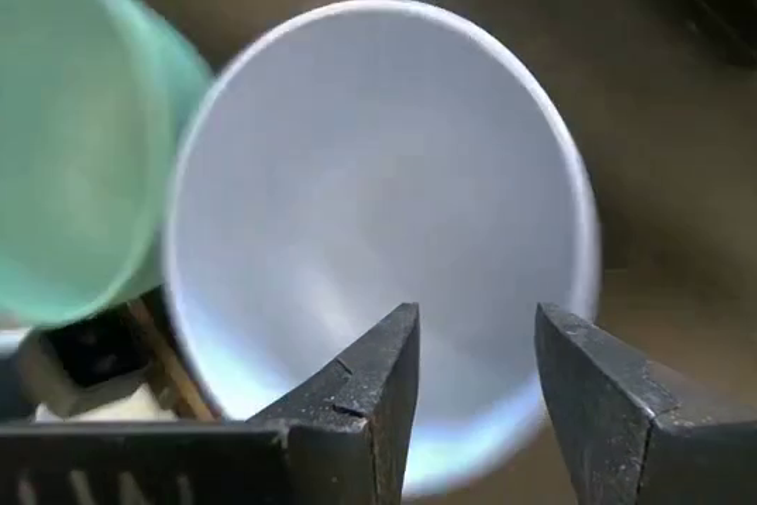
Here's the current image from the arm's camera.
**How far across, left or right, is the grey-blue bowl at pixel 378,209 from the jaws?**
left: 4.0 cm

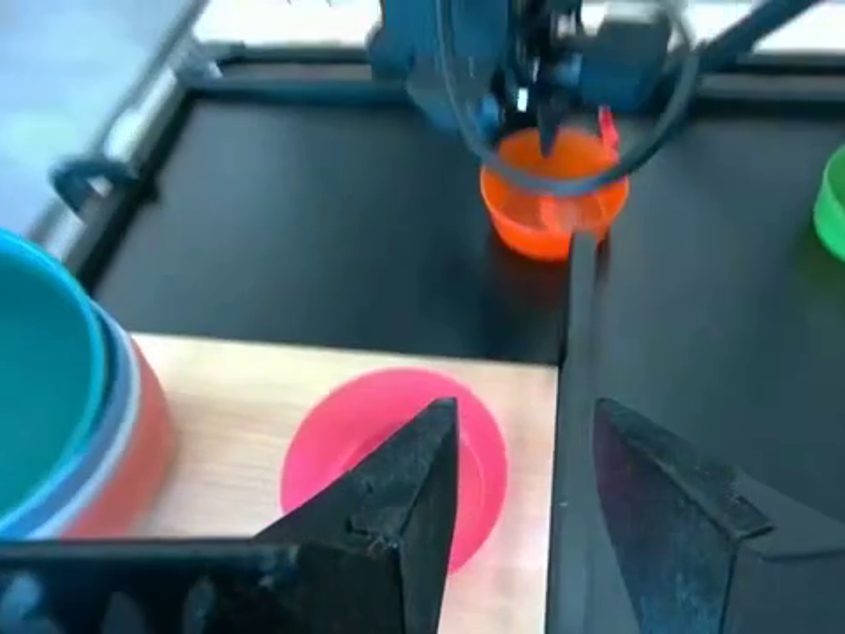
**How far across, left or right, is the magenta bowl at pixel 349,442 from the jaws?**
left: 8.1 cm

